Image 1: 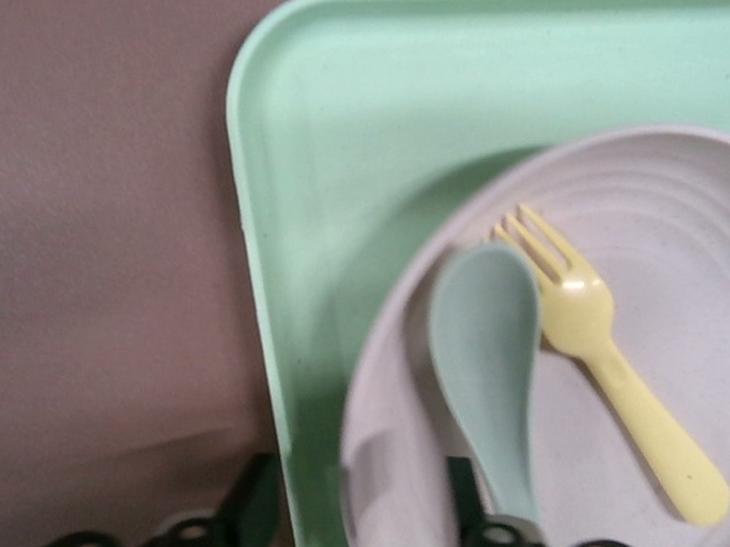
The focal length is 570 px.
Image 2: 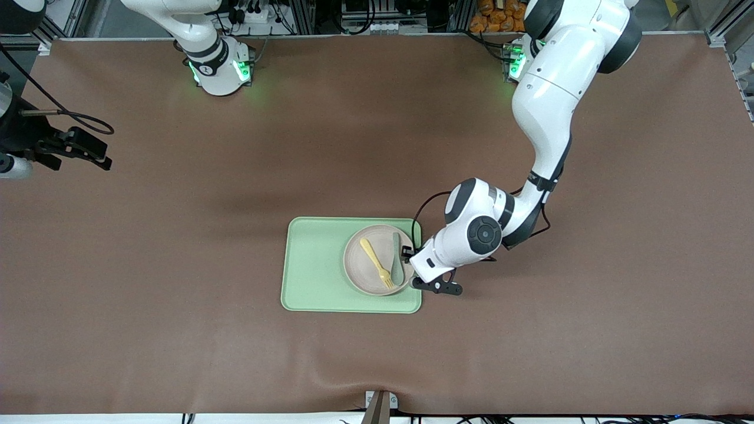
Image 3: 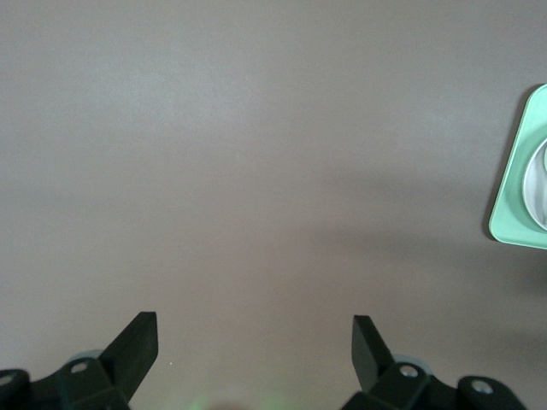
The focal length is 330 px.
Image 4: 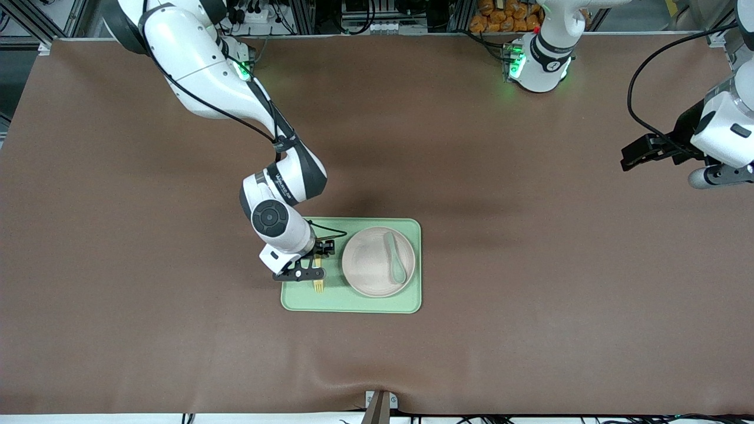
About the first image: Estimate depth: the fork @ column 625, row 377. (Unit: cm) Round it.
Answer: approx. 19 cm
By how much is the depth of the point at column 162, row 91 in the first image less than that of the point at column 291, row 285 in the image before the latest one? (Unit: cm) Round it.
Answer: 45 cm
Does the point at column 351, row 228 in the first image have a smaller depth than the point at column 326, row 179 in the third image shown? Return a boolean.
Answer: true
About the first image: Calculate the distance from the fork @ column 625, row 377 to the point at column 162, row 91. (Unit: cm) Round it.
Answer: approx. 17 cm
